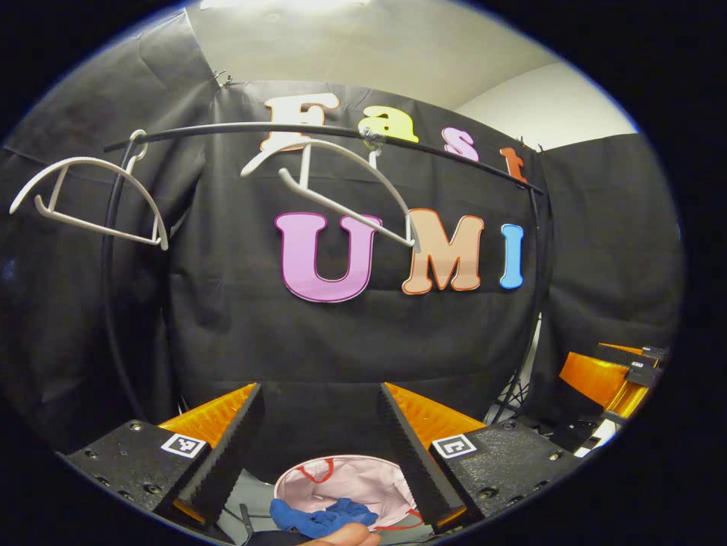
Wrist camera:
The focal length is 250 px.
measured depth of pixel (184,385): 492 mm
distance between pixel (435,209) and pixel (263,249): 549 mm
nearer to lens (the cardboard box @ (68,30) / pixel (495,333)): No cardboard box in this image
